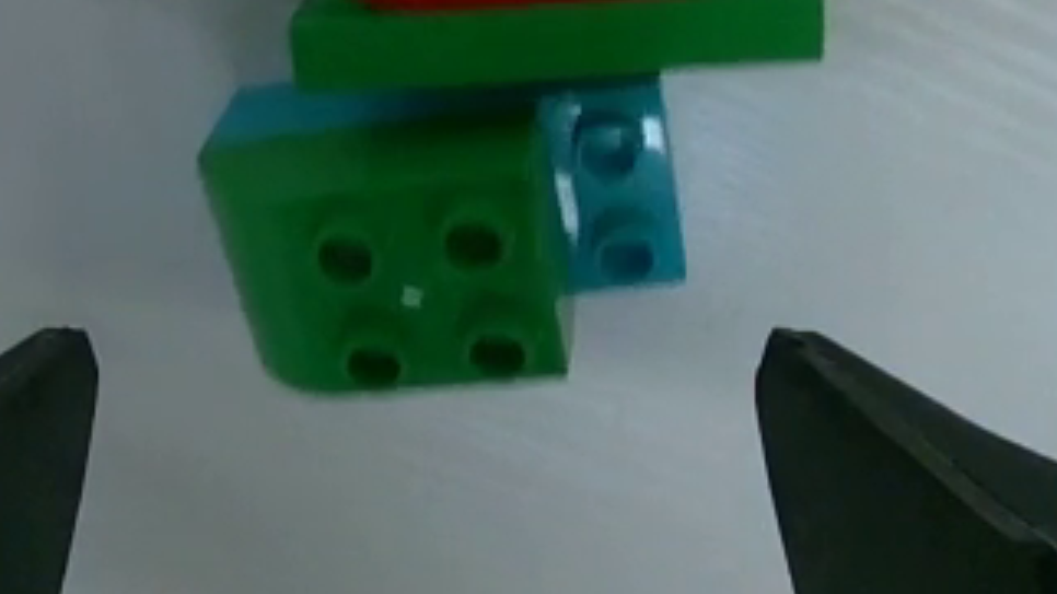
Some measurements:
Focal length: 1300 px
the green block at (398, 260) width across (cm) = 4.4
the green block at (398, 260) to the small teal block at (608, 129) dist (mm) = 32
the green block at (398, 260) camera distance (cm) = 16.2
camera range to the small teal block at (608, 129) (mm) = 166
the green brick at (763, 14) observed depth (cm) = 14.7
